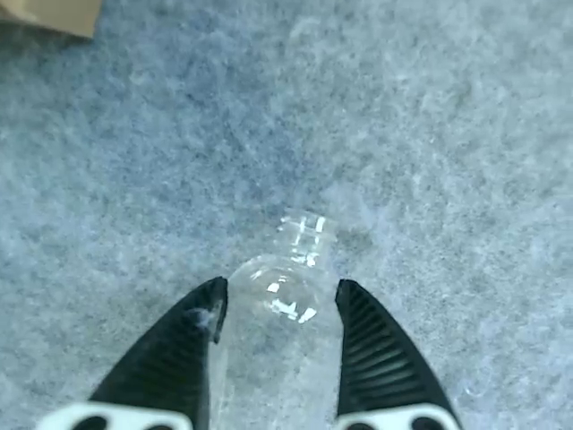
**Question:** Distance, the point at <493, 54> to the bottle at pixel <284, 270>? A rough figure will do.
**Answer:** 10 centimeters.

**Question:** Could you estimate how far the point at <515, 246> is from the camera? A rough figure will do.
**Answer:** 14 centimeters.

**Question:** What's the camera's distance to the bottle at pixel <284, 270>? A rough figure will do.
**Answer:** 14 centimeters.

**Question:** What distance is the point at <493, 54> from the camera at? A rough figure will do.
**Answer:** 12 centimeters.

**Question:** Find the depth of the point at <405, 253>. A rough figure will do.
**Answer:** 14 centimeters.

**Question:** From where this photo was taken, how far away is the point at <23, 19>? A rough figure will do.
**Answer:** 8 centimeters.

